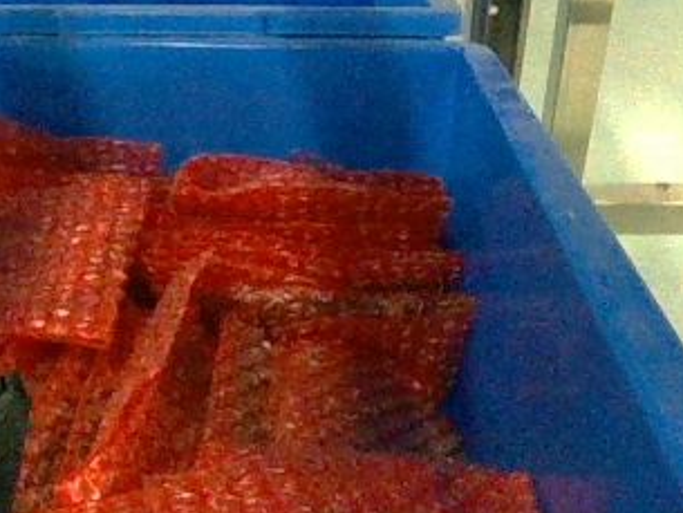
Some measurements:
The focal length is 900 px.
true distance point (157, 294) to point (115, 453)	12.3 cm
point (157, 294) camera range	40.1 cm
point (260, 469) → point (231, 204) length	18.0 cm
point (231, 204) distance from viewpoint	42.6 cm
